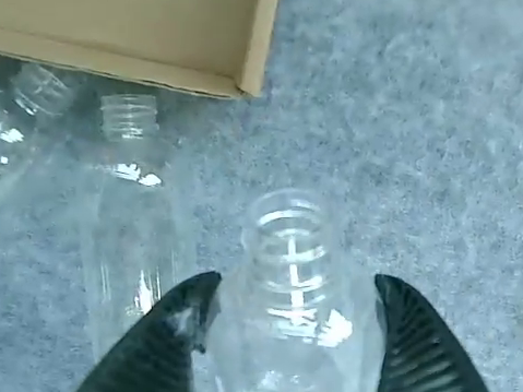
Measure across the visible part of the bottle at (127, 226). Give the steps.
True size ≈ 4.6 cm
Edge pixels: (82, 229), (192, 222)
Size in pixels = √((192 - 82)² + (229 - 222)²) = 110 px
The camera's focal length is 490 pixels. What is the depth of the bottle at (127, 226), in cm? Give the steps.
Depth = focal length · true size / size in pixels = 490 · 4.6 / 110 = 20.5 cm
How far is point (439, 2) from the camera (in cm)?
18.8
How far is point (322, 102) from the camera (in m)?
0.197
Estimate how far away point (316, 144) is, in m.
0.202
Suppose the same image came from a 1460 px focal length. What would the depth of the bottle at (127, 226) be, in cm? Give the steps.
Depth = focal length · true size / size in pixels = 1460 · 4.6 / 110 = 61.1 cm
